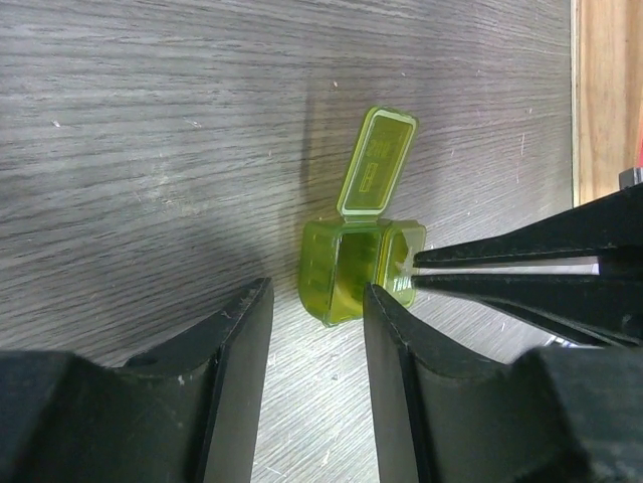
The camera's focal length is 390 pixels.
Query: Calculate the distance from the olive-green pill case seen at 347,273 to the spot at pixel 374,242. Tell me briefly.
Result: Straight line: 1.7 centimetres.
Query: Would you say the spot at pixel 174,285 or the spot at pixel 374,242 is farther from the camera? Answer in a sentence.
Result: The spot at pixel 374,242 is the farther one.
Query: Which object lies further away from the lens, the spot at pixel 104,134 or the olive-green pill case seen at 347,273? Answer in a sentence.
Result: It would be the olive-green pill case seen at 347,273.
Query: Please give distance of the spot at pixel 104,134 from the spot at pixel 456,283. Tell me briefly.
Result: Around 12.5 centimetres, point to point.
Query: Distance of the spot at pixel 351,43 from the lens? Tell me briefly.
Result: Estimated at 15.2 centimetres.
Query: Find the depth of the spot at pixel 456,283. Tell me briefly.
Result: Around 14.8 centimetres.
Query: What's the 3D distance the spot at pixel 174,285 to the spot at pixel 351,43? Answer in a sentence.
Result: I'd say 11.1 centimetres.
